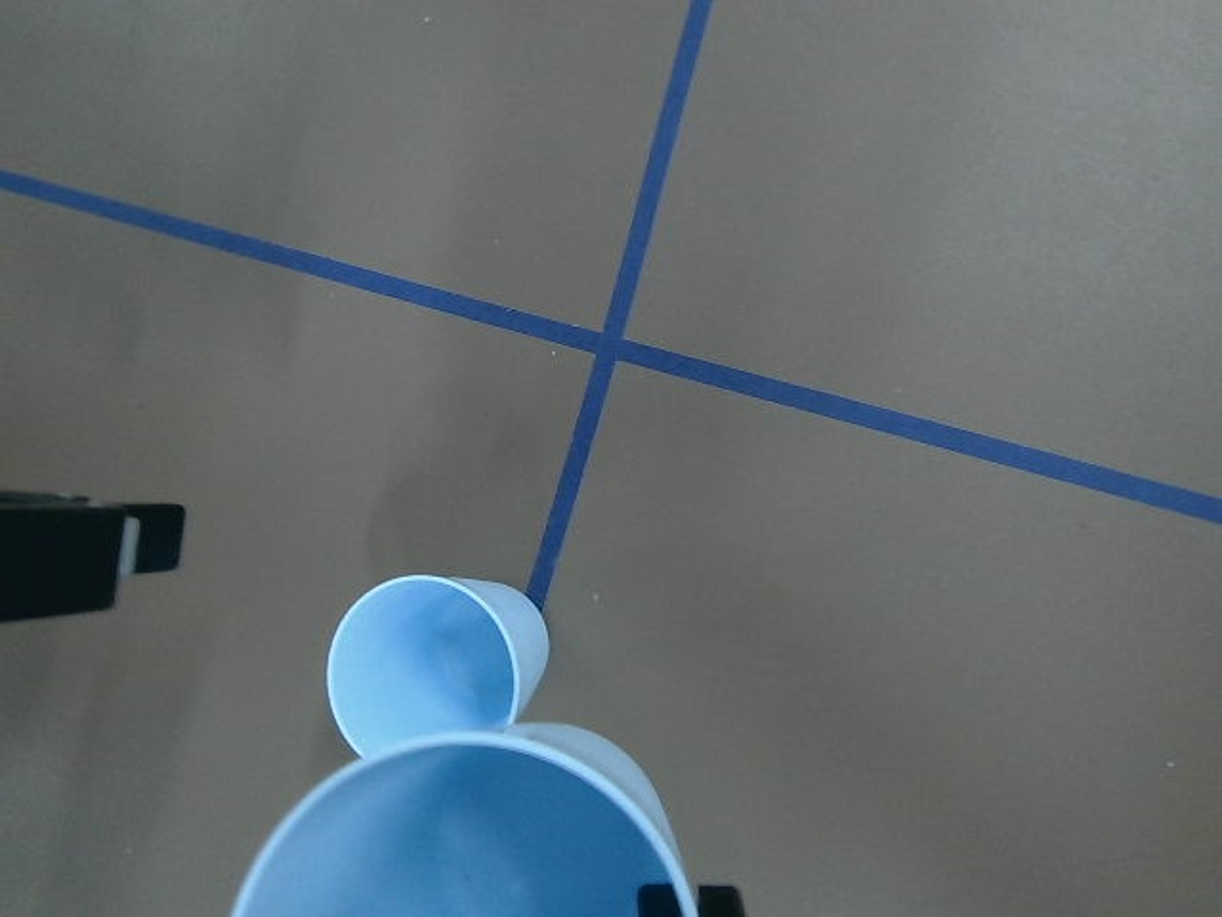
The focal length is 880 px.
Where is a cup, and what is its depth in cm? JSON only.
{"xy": [434, 654], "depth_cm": 40.0}
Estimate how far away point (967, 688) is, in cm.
37.3
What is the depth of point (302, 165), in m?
0.438
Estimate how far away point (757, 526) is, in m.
0.391
